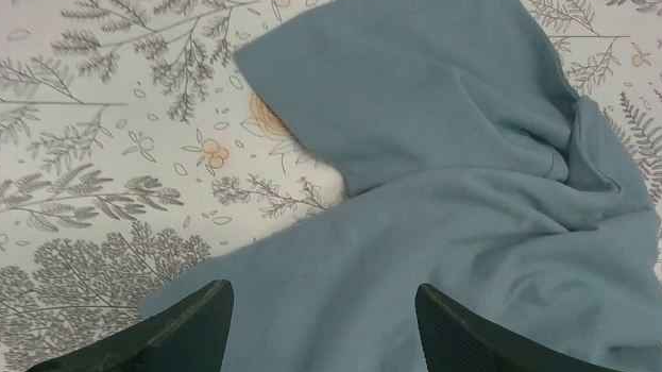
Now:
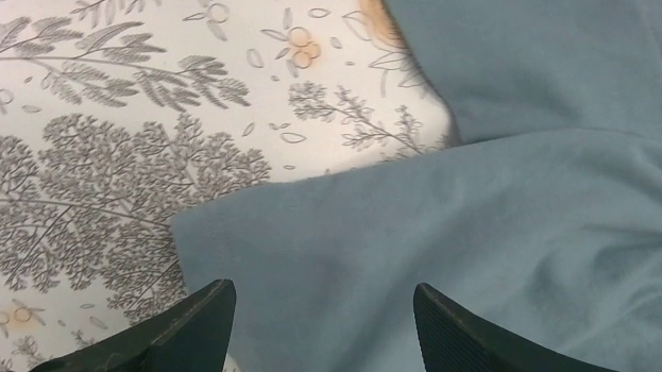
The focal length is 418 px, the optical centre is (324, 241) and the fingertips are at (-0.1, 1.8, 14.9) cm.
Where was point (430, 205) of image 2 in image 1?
[334, 250]
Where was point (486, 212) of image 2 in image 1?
[375, 247]
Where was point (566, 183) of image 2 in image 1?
[428, 212]
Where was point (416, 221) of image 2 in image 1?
[325, 265]
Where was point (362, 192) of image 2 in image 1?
[281, 250]
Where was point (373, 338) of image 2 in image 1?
[314, 362]
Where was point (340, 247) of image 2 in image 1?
[272, 297]
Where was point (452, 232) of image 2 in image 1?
[356, 266]
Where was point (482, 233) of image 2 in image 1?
[375, 264]
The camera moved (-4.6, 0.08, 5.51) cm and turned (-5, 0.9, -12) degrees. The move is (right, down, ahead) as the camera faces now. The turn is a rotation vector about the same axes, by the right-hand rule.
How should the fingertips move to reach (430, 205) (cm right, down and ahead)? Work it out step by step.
Match in image 1: (334, 250)
Lens distortion: small
With the camera's turn undone = (334, 250) rotated by (5, -0.9, 12) degrees = (329, 215)
Parallax in x = 329 − 430 = -101 px
Pixels from centre = 329 − 324 = 5 px
Depth = (focal length × move right − pixels from centre × move ahead) ÷ parallax = (418 × (-4.6) − 5 × 5.51) ÷ (-101) = (-1922.8 − 27.55) ÷ (-101) = -1950.35 ÷ (-101) = 19.3 cm
Right of the camera = (x − centre x) × depth ÷ focal length = (430 − 324) × 19.3 ÷ 418 = 4.9 cm
Down from the camera = (y − centre y) × depth ÷ focal length = (205 − 241) × 19.3 ÷ 418 = -1.7 cm
From the fingertips = (right, down, depth) − fingertips = (4.9, -1.7, 19.3) − (-0.1, 1.8, 14.9) = (5.0, -3.5, 4.4) cm
If I closed now, would that point be between the fingertips? no
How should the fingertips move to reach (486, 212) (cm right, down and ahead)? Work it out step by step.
Match in image 1: (375, 247)
Lens distortion: small
With the camera's turn undone = (375, 247) rotated by (5, -0.9, 12) degrees = (370, 221)
Parallax in x = 370 − 486 = -116 px
Pixels from centre = 370 − 324 = 46 px
Depth = (focal length × move right − pixels from centre × move ahead) ÷ parallax = (418 × (-4.6) − 46 × 5.51) ÷ (-116) = (-1922.8 − 253.46) ÷ (-116) = -2176.26 ÷ (-116) = 18.8 cm
Right of the camera = (x − centre x) × depth ÷ focal length = (486 − 324) × 18.8 ÷ 418 = 7.3 cm
Down from the camera = (y − centre y) × depth ÷ focal length = (212 − 241) × 18.8 ÷ 418 = -1.3 cm
From the fingertips = (right, down, depth) − fingertips = (7.3, -1.3, 18.8) − (-0.1, 1.8, 14.9) = (7.4, -3.1, 3.9) cm
If I closed now, would that point be between the fingertips? no
